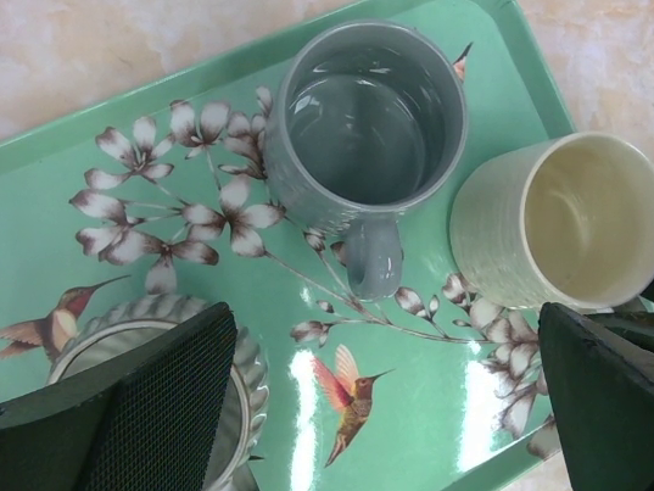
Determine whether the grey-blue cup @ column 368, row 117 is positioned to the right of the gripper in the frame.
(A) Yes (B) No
(B)
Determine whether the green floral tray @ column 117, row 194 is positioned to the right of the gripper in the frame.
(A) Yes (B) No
(B)
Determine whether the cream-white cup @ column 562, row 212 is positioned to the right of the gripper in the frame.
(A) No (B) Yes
(B)
